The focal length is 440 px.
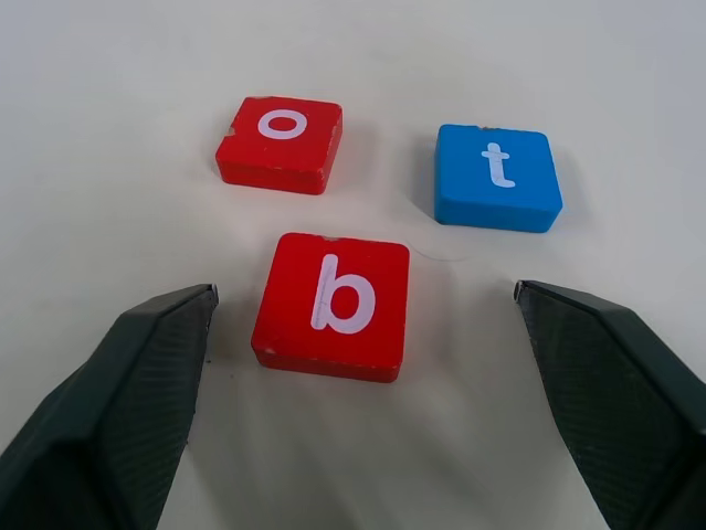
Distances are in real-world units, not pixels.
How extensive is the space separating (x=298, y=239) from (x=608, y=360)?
66 mm

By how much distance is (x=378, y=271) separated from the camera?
97 mm

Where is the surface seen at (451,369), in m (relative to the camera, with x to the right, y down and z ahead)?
(0.021, 0.022, 0.094)

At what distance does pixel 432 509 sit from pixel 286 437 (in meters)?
0.030

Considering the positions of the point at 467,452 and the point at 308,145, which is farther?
the point at 308,145

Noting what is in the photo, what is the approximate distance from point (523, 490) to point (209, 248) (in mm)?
89

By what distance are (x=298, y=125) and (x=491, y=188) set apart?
0.056 m

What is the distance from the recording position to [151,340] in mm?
68

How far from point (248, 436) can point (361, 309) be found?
0.034 metres

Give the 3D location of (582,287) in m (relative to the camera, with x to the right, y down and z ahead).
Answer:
(0.054, 0.005, 0.103)

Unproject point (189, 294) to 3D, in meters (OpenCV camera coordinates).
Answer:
(-0.034, 0.006, 0.089)

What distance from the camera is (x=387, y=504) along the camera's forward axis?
0.260ft

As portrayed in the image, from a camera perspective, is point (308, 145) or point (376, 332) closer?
point (376, 332)

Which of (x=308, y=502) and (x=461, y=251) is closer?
(x=308, y=502)

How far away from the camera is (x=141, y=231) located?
117mm

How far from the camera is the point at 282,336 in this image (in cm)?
8.9

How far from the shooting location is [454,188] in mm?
112

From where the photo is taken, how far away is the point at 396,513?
0.078m

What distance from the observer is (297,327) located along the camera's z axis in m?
0.089

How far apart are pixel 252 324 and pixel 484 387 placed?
5.3 centimetres

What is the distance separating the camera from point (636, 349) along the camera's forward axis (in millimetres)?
65
